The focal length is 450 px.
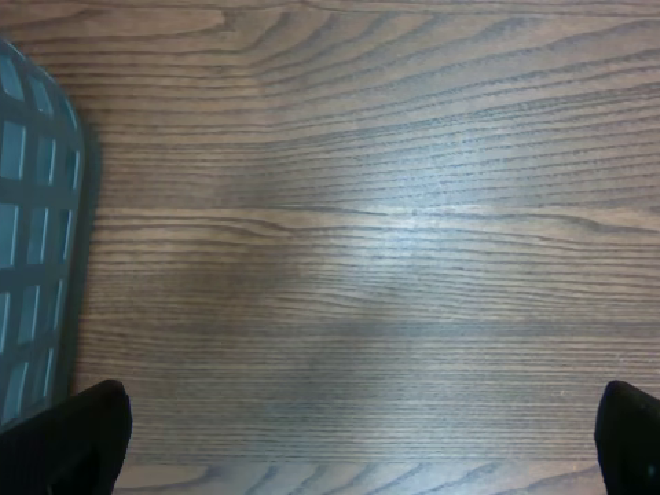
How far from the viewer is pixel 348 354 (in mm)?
283

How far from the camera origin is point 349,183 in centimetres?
28.0

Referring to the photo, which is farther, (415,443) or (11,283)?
(415,443)

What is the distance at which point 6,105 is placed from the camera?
0.590ft

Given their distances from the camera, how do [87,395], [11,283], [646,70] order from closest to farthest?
[87,395] < [11,283] < [646,70]

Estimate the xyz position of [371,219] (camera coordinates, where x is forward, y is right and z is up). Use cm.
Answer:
(28.0, 2.7, 1.8)

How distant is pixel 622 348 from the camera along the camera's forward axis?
277mm

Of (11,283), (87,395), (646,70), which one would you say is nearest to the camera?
(87,395)

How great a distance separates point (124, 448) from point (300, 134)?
0.217 meters

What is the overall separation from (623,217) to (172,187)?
287 millimetres

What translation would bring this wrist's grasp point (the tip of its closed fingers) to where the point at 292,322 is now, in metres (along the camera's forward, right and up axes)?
(0.188, -0.028, -0.013)

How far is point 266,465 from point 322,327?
96 millimetres

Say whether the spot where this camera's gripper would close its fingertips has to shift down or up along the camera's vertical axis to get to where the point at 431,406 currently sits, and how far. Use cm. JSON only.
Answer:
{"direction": "down", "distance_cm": 6.8}

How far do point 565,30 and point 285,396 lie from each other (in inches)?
11.52

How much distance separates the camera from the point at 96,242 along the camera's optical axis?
28.6 centimetres

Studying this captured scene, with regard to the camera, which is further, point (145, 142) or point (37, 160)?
point (145, 142)

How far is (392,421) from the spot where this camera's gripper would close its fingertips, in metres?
0.206

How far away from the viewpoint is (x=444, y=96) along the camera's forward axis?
277 millimetres

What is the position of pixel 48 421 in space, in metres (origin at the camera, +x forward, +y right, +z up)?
(0.077, -0.047, -0.029)

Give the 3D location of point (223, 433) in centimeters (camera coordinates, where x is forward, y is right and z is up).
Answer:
(28.6, -6.7, -11.8)

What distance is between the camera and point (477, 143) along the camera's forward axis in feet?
0.908

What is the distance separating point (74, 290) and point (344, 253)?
167mm

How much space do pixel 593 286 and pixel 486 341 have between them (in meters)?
0.078

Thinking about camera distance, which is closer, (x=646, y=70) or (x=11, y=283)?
(x=11, y=283)

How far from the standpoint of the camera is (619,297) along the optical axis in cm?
27.6

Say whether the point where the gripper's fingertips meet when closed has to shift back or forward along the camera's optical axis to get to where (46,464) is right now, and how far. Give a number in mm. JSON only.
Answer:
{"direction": "back", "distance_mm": 20}

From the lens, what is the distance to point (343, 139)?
0.280 meters
